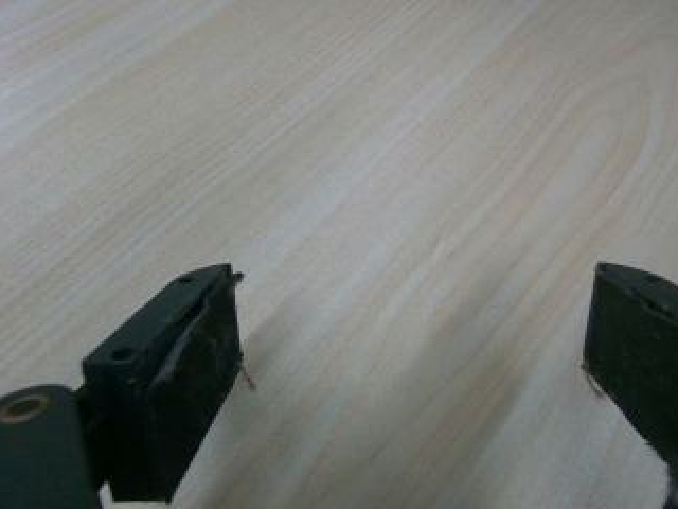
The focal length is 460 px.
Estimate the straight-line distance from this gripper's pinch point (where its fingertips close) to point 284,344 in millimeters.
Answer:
37

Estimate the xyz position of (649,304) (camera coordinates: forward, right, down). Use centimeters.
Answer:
(7.2, 5.2, 0.8)

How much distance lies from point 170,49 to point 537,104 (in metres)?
0.125

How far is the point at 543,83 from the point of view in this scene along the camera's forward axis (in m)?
0.157

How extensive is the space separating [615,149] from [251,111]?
0.397 ft

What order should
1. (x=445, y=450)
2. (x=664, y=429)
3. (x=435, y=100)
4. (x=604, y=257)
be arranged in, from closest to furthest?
(x=664, y=429) → (x=445, y=450) → (x=604, y=257) → (x=435, y=100)

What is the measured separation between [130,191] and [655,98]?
179mm

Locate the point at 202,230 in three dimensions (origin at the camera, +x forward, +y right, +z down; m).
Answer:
(0.131, -0.037, -0.007)

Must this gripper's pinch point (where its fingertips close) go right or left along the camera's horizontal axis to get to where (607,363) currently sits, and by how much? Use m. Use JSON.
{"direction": "right", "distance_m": 0.033}

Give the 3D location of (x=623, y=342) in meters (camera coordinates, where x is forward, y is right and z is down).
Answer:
(0.079, 0.052, 0.016)

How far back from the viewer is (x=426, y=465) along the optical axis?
0.355 feet

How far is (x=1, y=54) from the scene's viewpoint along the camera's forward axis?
153mm

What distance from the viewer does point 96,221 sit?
0.131 meters

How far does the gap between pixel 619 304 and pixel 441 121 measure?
0.089 m

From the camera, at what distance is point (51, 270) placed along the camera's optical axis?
12.5cm

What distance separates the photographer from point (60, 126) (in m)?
0.143

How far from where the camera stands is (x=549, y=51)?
0.537 feet

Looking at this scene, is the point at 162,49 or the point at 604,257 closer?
the point at 604,257

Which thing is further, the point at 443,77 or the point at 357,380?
the point at 443,77

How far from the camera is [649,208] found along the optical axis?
139mm

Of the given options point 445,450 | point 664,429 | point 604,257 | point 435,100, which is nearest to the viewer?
point 664,429

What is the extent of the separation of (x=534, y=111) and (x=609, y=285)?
0.091 meters

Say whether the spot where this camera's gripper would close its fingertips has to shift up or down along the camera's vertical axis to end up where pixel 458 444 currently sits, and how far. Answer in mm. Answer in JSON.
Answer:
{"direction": "down", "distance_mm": 39}

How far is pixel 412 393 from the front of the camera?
0.377ft

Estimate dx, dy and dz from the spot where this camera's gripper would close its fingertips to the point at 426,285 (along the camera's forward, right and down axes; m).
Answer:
(0.014, 0.005, 0.001)

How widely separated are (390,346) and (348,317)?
0.014 meters
